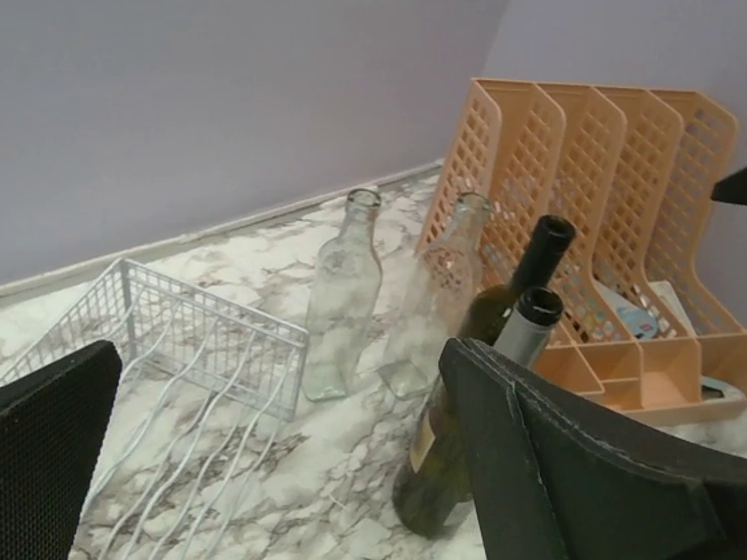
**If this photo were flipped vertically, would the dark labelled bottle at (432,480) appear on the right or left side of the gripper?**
right

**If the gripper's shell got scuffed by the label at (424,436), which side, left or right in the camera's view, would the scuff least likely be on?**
left

